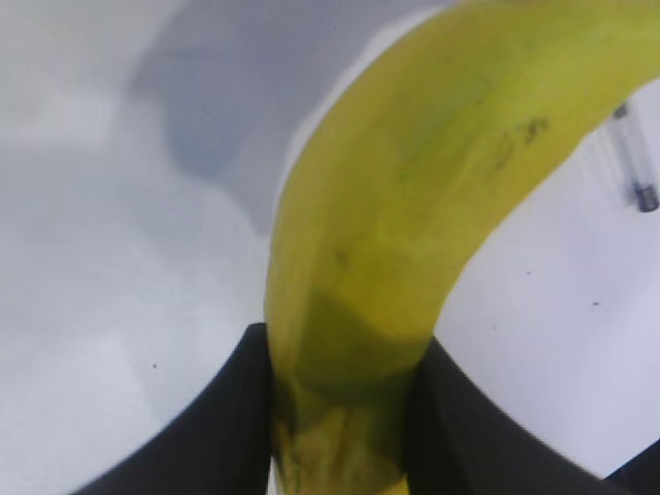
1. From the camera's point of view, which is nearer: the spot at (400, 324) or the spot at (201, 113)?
spot at (400, 324)
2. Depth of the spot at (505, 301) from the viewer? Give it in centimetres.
18.4
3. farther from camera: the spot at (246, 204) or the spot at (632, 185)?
spot at (632, 185)
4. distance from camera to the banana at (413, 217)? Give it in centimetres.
7.6
